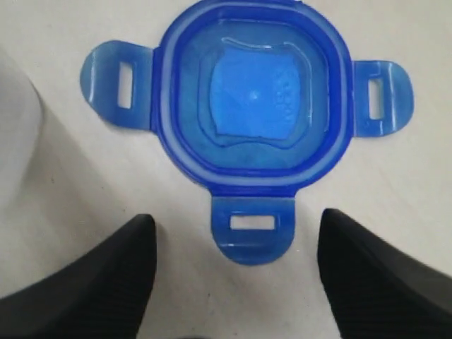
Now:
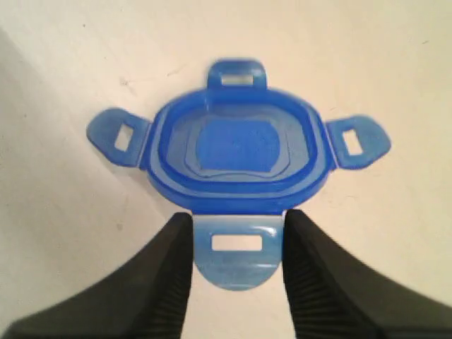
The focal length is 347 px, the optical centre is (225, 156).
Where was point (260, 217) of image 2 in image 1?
moved
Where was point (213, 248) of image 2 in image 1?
moved
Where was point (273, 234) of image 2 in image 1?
moved
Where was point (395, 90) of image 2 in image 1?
out of view
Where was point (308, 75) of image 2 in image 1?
out of view
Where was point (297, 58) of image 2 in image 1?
out of view
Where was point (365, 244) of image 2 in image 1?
out of view
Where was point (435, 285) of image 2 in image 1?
out of view
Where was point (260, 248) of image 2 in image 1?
moved
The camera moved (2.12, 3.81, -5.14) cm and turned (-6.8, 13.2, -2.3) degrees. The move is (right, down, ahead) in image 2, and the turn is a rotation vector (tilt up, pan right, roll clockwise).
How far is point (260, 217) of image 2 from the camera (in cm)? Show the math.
Match in image 1: it moved, so can't triangulate
Depth by eye ≈ 11.6 cm
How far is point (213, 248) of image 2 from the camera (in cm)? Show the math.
Match in image 1: it moved, so can't triangulate
Depth by eye ≈ 11.5 cm
